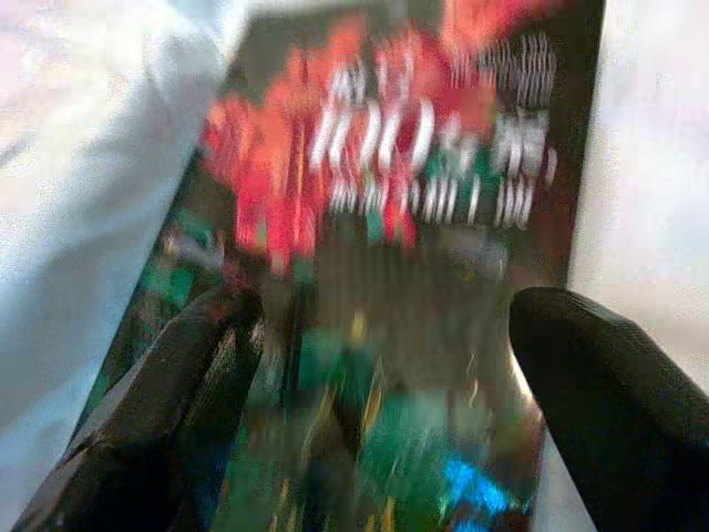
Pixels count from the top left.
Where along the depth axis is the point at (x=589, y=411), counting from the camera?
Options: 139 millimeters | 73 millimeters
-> 73 millimeters
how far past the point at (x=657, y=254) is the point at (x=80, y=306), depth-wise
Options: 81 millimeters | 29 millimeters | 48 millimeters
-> 48 millimeters
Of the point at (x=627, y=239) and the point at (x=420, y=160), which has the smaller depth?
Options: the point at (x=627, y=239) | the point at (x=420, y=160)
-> the point at (x=627, y=239)
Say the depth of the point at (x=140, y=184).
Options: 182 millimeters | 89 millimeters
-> 182 millimeters
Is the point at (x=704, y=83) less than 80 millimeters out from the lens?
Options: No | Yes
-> No
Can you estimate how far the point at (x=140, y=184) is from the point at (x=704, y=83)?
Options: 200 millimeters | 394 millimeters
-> 200 millimeters
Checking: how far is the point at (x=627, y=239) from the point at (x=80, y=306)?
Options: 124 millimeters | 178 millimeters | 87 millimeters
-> 178 millimeters
